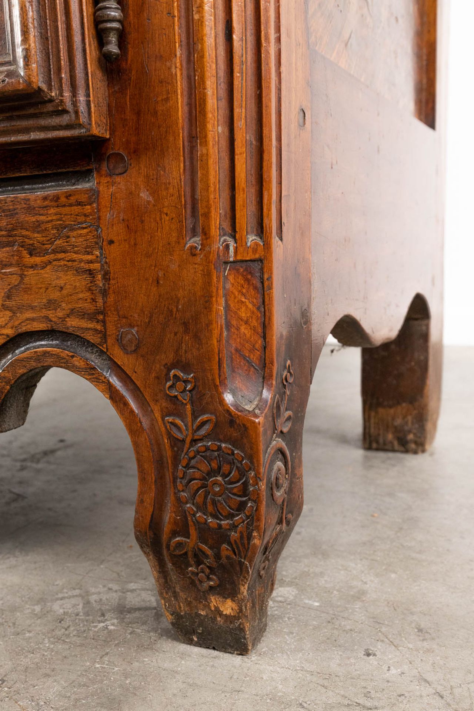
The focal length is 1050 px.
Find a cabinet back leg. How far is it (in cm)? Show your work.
Location: (403, 386)
Opposite edges: (391, 450), (421, 296)
Apparent size = sqrt((421 - 391)^2 + (450 - 296)^2) = 157 px
Actual size: about 18.0 cm
Distance = focal length * actual size / apparent size = 1050 * 18.0 / 157 = 120.4 cm
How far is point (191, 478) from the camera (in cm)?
69.5
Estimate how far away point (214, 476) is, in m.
0.688
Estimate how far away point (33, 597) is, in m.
0.792
